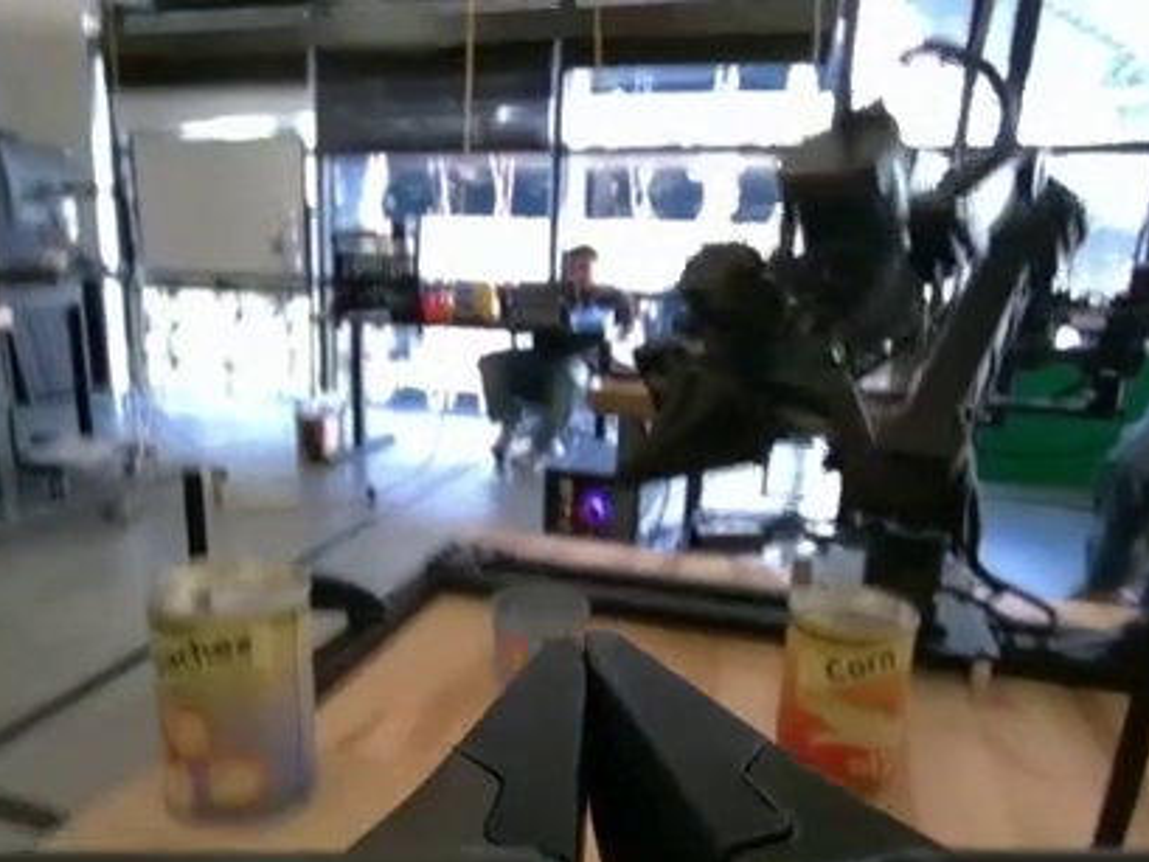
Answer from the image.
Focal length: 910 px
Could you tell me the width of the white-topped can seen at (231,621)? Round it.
6 cm
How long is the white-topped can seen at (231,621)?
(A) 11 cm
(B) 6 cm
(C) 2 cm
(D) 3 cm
A
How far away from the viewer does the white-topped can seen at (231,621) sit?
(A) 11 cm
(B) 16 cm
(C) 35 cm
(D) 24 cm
C
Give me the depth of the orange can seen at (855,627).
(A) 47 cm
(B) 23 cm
A
